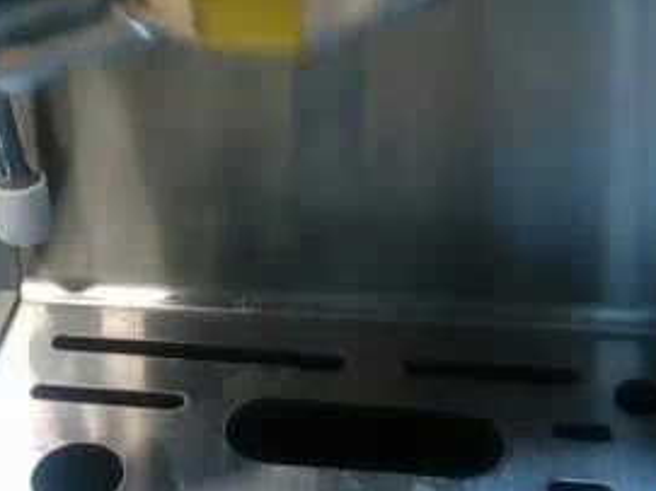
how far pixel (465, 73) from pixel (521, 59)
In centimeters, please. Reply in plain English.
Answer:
Close to 1.1 centimetres.
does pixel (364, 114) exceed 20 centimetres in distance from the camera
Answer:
Yes
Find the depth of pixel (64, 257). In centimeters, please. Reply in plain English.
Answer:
The camera is 34.1 centimetres from pixel (64, 257).
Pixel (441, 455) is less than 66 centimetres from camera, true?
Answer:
Yes
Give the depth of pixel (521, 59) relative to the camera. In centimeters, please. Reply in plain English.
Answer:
It's about 29.6 centimetres away.
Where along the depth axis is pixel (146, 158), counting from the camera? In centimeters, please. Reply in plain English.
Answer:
Its depth is about 32.3 centimetres.
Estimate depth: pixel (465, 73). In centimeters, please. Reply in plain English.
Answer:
Close to 29.9 centimetres.
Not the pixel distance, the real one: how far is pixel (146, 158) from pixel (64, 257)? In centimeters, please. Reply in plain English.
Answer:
It comes to 3.6 centimetres.
